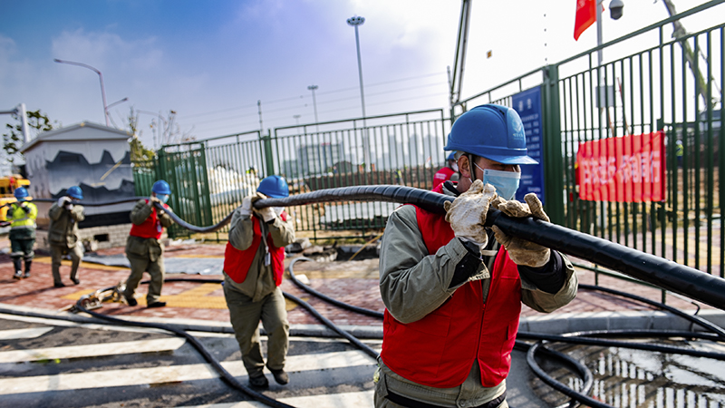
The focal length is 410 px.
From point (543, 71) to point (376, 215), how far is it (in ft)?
16.9

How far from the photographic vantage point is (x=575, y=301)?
497 centimetres

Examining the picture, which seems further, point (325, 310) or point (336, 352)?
point (325, 310)

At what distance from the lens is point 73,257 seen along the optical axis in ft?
25.9

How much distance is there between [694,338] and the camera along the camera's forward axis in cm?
383

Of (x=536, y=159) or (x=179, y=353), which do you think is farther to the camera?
(x=536, y=159)

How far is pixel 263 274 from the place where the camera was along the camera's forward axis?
387 cm

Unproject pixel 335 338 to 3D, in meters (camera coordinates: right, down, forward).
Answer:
(-0.31, 1.56, 4.74)

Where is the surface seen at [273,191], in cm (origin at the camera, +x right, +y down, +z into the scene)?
(-89, -12, 410)

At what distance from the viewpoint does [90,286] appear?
7742 millimetres

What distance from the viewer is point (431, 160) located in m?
9.11

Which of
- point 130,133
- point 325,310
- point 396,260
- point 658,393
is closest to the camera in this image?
point 396,260

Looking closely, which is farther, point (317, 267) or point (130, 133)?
point (130, 133)

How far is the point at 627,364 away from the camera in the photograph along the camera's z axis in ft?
11.7

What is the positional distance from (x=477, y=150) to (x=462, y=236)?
445mm

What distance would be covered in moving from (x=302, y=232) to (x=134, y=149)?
1847 cm

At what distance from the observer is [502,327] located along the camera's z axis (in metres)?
1.71

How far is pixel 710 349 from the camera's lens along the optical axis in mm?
3629

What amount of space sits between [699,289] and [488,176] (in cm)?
82

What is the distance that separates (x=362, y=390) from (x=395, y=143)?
6605mm

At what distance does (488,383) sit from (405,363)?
0.35 metres

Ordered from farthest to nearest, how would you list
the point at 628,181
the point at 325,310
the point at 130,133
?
the point at 130,133 > the point at 325,310 > the point at 628,181

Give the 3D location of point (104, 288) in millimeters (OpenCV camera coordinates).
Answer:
(-4381, 1440, 6945)
